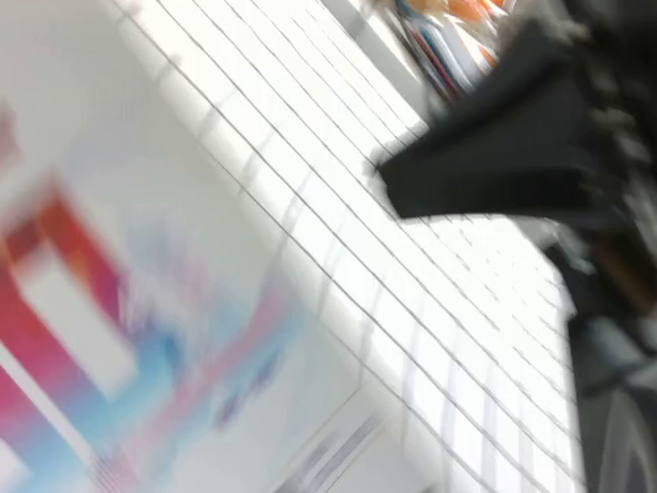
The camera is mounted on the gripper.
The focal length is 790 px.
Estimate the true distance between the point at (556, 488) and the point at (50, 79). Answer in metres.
0.411 metres.
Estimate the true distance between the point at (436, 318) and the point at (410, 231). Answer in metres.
0.083 metres.
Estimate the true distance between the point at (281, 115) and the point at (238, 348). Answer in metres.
0.227 metres.
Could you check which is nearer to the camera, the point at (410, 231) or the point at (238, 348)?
The point at (238, 348).
